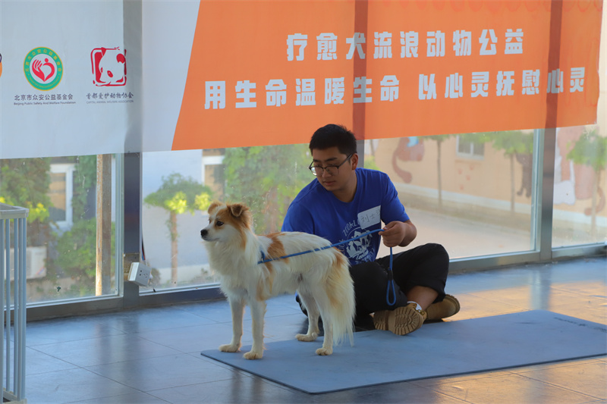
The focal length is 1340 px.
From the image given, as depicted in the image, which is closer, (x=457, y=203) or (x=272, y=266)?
(x=272, y=266)

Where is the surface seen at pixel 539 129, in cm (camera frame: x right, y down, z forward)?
(152, -47, 869)

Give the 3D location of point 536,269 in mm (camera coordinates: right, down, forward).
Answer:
(1473, 426, 8486)

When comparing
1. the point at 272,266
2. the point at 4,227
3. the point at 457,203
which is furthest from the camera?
the point at 457,203

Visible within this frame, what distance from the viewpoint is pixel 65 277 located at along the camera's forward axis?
21.9 feet

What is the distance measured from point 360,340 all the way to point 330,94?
1971mm

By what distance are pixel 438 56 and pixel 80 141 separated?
246 centimetres

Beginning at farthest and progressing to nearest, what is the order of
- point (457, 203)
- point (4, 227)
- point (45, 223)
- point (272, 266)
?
point (457, 203) → point (45, 223) → point (272, 266) → point (4, 227)

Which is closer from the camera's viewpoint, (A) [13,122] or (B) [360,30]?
(A) [13,122]

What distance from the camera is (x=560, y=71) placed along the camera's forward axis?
857 cm

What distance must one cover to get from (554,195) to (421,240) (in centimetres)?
125

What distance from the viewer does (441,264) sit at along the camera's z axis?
6319 mm

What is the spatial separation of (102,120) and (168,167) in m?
0.62

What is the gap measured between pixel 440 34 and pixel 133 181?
2.18m

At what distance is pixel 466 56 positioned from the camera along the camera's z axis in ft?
26.2

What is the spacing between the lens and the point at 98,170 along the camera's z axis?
6.66 metres

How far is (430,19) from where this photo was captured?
25.4 feet

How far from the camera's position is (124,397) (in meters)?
4.74

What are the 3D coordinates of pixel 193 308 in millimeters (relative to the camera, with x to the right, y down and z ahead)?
(-561, 548, 6880)

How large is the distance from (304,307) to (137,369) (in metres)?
1.11

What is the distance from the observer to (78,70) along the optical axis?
623 cm

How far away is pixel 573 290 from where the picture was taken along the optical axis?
756 cm
